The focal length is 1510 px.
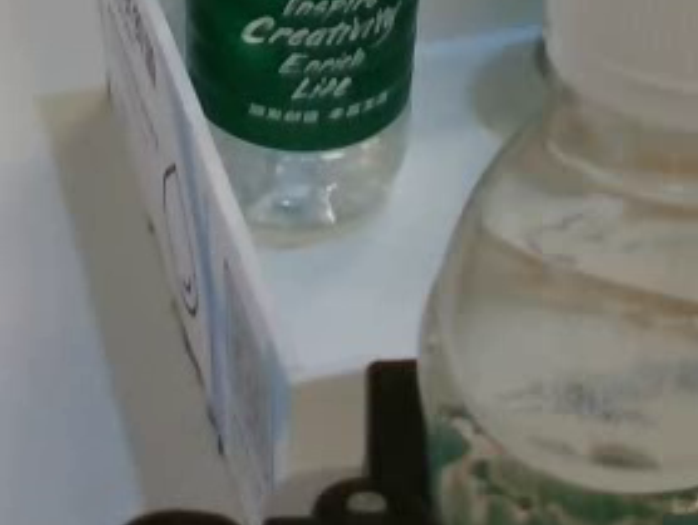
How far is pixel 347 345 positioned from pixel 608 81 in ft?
0.837

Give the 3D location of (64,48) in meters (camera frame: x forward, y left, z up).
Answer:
(0.482, 0.091, 0.068)

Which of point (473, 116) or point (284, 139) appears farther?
point (473, 116)

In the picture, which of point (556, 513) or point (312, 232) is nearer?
point (556, 513)

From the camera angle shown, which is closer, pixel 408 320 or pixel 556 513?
pixel 556 513

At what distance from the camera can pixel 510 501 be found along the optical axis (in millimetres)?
158

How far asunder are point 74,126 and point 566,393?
32.4cm

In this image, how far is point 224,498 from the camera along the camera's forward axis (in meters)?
0.355

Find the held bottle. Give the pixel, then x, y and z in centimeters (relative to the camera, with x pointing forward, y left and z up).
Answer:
(656, 327), at (14.6, -2.9, -0.6)

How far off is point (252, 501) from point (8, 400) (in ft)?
0.250

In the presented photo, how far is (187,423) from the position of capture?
371 mm

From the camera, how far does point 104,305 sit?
0.399m

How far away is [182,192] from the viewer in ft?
1.159

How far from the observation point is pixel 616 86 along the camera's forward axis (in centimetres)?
13.7

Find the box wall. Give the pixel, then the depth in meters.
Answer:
(169, 149), 0.363 meters

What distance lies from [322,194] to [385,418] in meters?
0.242

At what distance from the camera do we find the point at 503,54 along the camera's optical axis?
479 mm

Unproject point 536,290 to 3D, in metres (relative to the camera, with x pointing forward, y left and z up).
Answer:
(0.151, -0.019, -0.003)

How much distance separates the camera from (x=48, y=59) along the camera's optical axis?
478 mm
